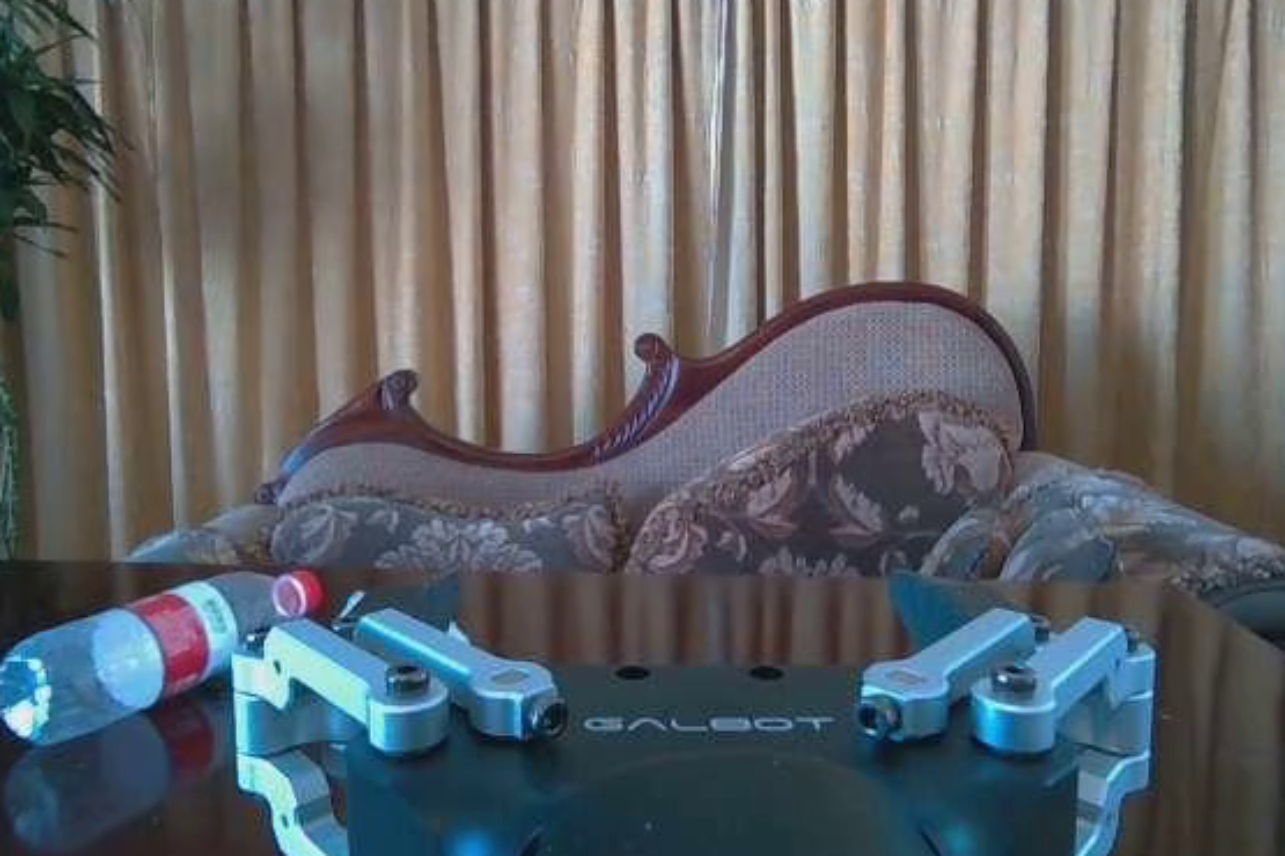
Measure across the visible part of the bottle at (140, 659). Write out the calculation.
True size: about 5.9 cm
Edges: (123, 607), (154, 702)
Size in pixels = sqrt((154 - 123)^2 + (702 - 607)^2) = 100 px
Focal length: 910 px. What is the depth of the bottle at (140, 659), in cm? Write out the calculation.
Depth = focal length * true size / size in pixels = 910 * 5.9 / 100 = 53.7 cm
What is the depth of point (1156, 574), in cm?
111.2
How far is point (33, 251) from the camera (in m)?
2.590
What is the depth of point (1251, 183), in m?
2.387
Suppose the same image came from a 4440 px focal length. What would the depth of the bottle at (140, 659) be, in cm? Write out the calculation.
Depth = focal length * true size / size in pixels = 4440 * 5.9 / 100 = 262.0 cm
